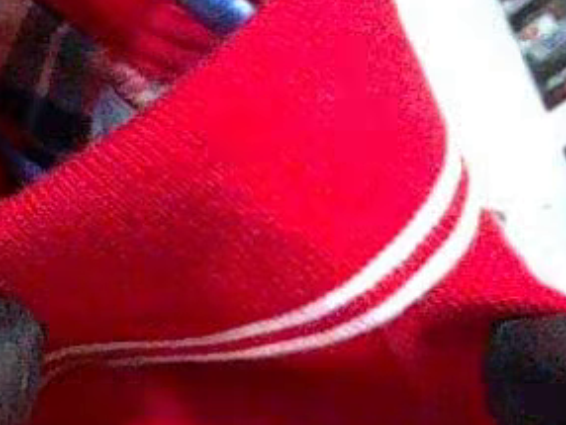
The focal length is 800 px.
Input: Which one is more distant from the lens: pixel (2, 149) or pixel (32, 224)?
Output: Pixel (2, 149), by depth.
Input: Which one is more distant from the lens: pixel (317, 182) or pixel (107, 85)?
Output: Pixel (107, 85), by depth.
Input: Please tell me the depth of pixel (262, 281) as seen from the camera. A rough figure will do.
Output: The depth is 10 centimetres.
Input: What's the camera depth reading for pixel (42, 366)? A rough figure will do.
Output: Approximately 11 centimetres.
